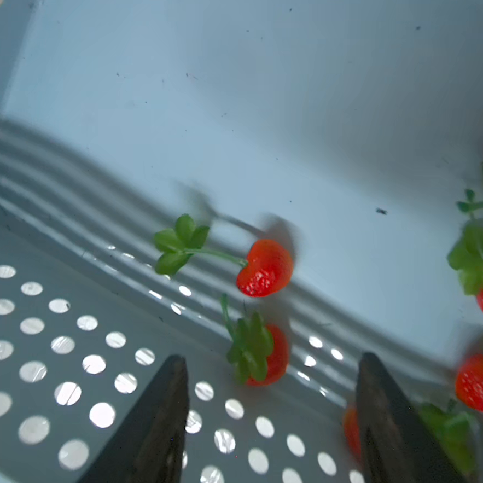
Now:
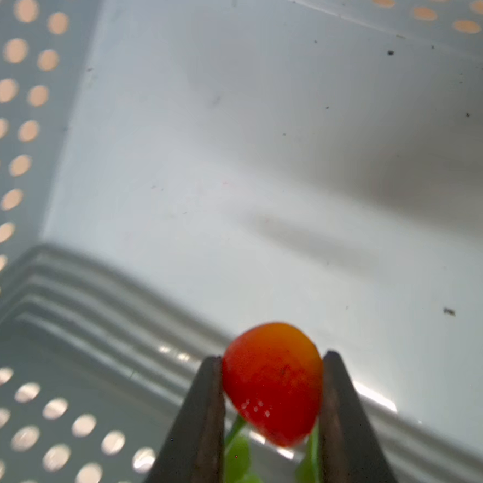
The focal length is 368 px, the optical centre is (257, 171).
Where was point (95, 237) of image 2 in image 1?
[57, 118]
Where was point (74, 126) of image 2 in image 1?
[42, 4]
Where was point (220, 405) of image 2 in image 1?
on the gripper
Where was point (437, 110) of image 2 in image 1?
[391, 22]
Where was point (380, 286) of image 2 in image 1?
[322, 184]
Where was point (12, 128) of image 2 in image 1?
out of view
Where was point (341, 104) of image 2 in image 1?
[303, 7]
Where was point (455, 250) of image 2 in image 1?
[393, 155]
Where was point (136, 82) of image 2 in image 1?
out of view
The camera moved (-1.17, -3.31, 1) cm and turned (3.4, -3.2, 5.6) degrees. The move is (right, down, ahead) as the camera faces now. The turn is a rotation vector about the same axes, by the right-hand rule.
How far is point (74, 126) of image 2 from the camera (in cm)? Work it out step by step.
In image 1: (42, 4)
Lens distortion: small, but non-square pixels can throw off triangulation
Estimated depth ≈ 17.4 cm
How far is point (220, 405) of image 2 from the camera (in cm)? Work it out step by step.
In image 1: it moves with the camera, so can't triangulate
Estimated depth ≈ 8.2 cm
